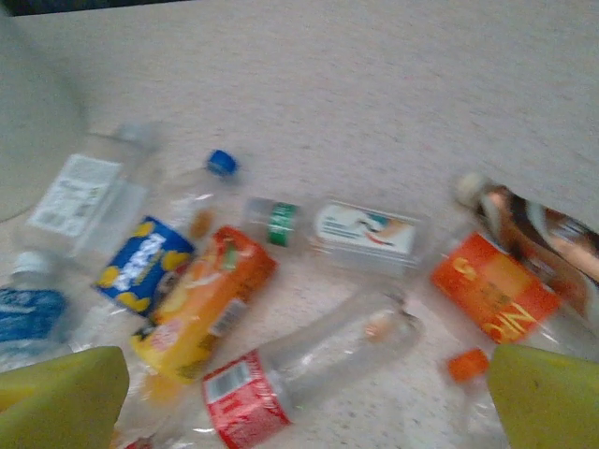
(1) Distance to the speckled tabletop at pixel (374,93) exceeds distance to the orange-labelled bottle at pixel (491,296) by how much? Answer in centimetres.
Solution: 16.5 centimetres
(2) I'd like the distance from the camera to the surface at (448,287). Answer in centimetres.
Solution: 28.4 centimetres
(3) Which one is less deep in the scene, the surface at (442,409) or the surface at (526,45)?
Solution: The surface at (442,409)
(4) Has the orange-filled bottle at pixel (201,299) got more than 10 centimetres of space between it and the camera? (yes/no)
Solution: Yes
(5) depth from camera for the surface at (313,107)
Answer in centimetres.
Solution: 43.2 centimetres
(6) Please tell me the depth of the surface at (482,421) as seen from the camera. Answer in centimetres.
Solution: 25.8 centimetres
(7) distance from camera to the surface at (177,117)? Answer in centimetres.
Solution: 45.4 centimetres
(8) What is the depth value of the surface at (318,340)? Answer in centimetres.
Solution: 27.1 centimetres
